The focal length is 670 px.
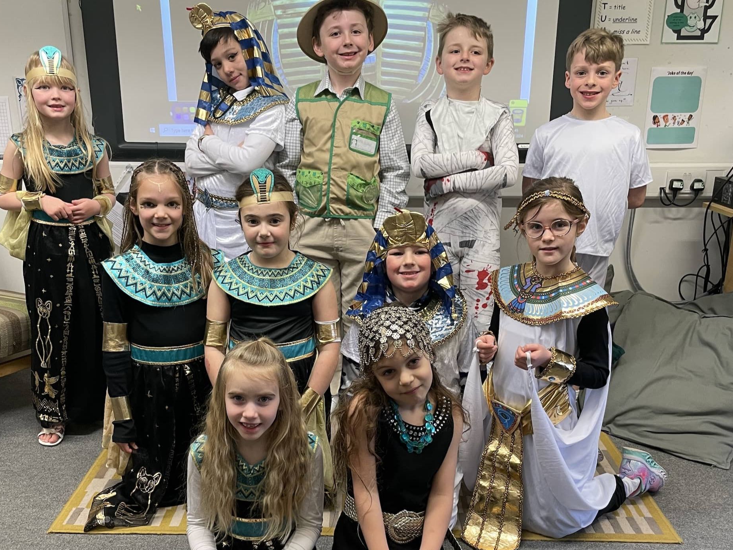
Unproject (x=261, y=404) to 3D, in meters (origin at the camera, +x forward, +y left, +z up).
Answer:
(1.37, 0.22, -0.27)

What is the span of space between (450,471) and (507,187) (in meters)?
1.15

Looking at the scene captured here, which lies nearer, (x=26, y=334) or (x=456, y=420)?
(x=456, y=420)

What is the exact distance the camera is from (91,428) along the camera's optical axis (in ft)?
8.40

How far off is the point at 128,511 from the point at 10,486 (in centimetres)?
48

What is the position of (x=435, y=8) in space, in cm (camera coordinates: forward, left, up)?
(293, -30, 116)

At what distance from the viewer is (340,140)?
227 centimetres

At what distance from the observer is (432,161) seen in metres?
2.28

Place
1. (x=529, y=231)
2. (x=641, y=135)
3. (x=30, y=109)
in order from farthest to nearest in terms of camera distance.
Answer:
(x=641, y=135) > (x=30, y=109) > (x=529, y=231)

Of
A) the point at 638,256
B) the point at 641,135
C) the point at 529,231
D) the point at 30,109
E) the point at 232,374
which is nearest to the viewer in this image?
the point at 232,374

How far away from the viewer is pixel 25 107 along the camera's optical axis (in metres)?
3.01

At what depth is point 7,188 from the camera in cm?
228

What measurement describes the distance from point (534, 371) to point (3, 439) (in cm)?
195

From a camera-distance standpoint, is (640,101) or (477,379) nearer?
(477,379)

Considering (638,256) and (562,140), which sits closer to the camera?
(562,140)

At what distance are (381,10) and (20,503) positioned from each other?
199 cm

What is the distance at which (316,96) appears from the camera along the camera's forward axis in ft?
7.61

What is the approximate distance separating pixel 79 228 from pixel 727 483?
2.35m

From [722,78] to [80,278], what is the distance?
9.36 ft

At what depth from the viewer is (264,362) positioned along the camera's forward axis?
1370mm

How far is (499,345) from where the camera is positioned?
1.89m

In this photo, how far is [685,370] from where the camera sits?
2.62 meters

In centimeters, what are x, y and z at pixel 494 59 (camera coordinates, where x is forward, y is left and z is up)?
(298, -56, 95)
